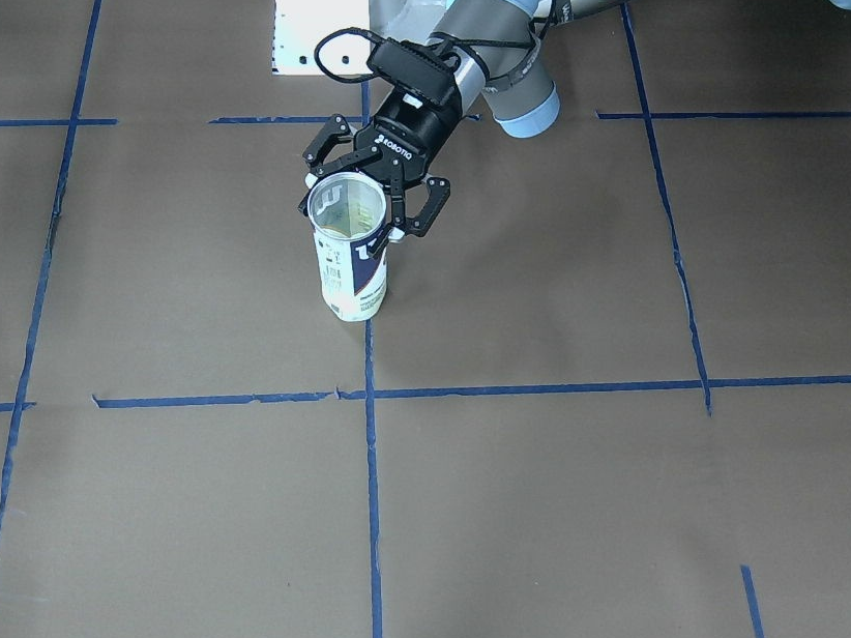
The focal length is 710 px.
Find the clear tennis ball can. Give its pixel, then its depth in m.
(347, 209), 0.760 m
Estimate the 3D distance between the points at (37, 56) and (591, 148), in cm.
79.5
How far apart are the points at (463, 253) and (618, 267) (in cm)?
20.1
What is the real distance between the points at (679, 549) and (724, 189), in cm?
48.7
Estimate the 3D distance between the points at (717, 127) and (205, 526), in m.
0.856
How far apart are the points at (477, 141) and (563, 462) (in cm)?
44.8
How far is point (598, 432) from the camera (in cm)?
82.9
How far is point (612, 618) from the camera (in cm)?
74.9
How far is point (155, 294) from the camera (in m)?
0.875
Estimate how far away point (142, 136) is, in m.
0.967
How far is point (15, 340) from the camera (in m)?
0.844
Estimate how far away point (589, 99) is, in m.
1.023
